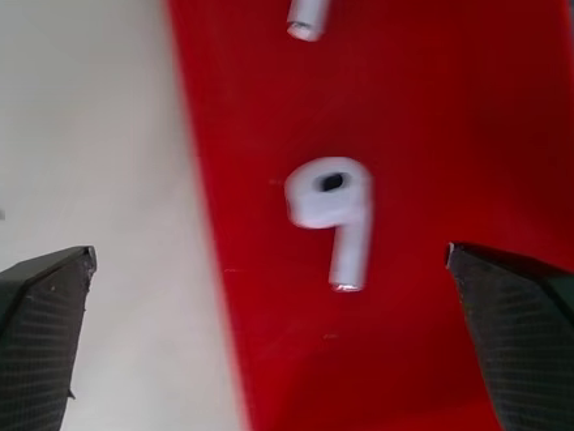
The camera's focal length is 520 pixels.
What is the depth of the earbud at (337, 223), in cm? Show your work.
Real span ≈ 2.3 cm
Endpoints: (294, 223), (371, 223)
Apparent span = 371 − 294 = 77 px
Distance = focal length × real span ÷ apparent span = 520 × 2.3 ÷ 77 = 15.5 cm
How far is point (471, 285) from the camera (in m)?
0.094
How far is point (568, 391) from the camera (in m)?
0.067
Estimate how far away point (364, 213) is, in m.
0.149
